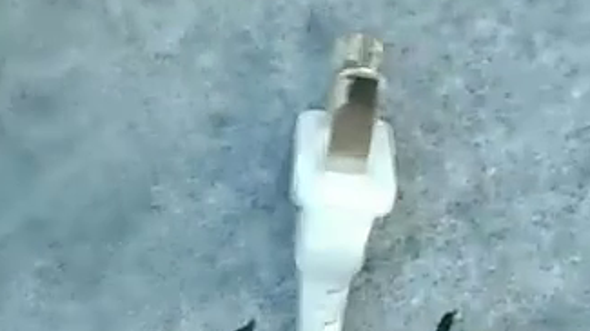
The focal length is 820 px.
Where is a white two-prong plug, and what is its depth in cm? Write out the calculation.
Position in the image: (342, 197)
Edge pixels: (343, 40), (343, 319)
Size in pixels = 319 - 40 = 279 px
Real size ≈ 4.9 cm
Distance = focal length × real size / size in pixels = 820 × 4.9 / 279 = 14.4 cm
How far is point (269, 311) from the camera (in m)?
0.153
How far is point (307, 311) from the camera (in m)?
0.146
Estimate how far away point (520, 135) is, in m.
0.137
